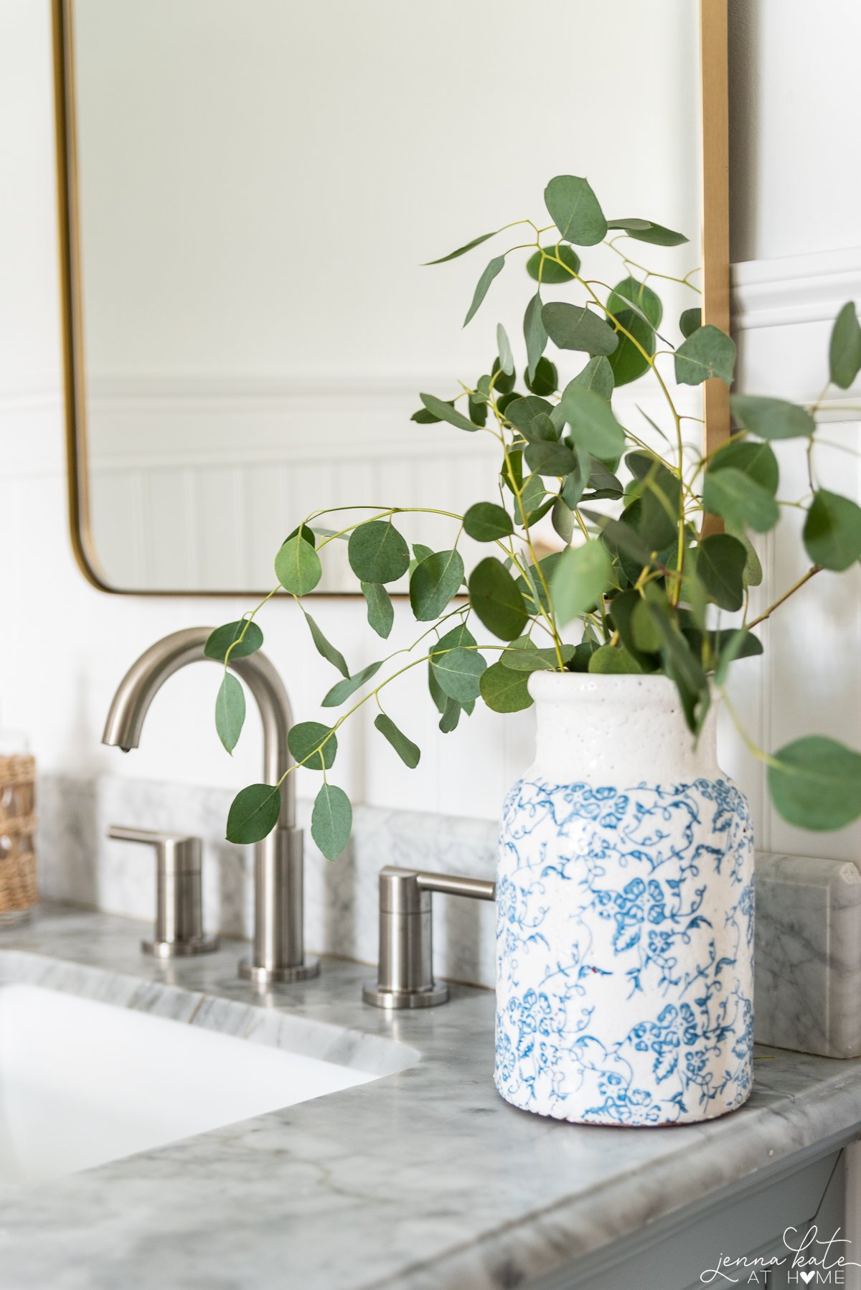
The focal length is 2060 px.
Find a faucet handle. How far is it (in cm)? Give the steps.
Position in the image: (413, 935)
Edge pixels: (390, 1008), (431, 874)
Size in pixels = √((431 - 390)² + (1008 - 874)²) = 140 px
Real size ≈ 8.6 cm
Distance = focal length · real size / size in pixels = 2060 · 8.6 / 140 = 126.5 cm
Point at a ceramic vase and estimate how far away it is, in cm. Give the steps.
Position in the image: (623, 912)
Edge pixels: (615, 676), (634, 1125)
Size in pixels = √((634 - 615)² + (1125 - 676)²) = 449 px
Real size ≈ 22.3 cm
Distance = focal length · real size / size in pixels = 2060 · 22.3 / 449 = 102.3 cm
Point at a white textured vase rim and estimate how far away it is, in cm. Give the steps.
Position in the image: (604, 688)
Edge pixels: (529, 684), (678, 693)
Size in pixels = √((678 - 529)² + (693 - 684)²) = 149 px
Real size ≈ 7.4 cm
Distance = focal length · real size / size in pixels = 2060 · 7.4 / 149 = 102.3 cm
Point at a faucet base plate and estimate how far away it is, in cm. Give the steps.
Position in the image: (405, 996)
Edge pixels: (361, 996), (447, 996)
Size in pixels = 447 - 361 = 86 px
Real size ≈ 5.2 cm
Distance = focal length · real size / size in pixels = 2060 · 5.2 / 86 = 124.6 cm
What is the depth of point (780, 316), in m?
1.152
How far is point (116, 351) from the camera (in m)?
1.521
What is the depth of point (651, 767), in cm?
102.1
